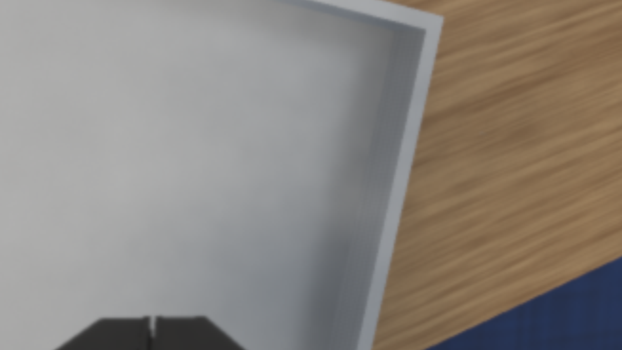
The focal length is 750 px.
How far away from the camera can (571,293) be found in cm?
29.2

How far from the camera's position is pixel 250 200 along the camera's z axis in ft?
0.759

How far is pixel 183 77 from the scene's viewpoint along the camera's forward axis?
0.217m

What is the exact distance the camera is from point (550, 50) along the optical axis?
27.0 centimetres

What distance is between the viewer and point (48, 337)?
0.700ft

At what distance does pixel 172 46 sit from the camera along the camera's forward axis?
214mm

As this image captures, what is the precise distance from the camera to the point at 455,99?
0.848 feet

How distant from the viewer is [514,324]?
0.284m

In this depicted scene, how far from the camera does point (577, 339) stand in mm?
297
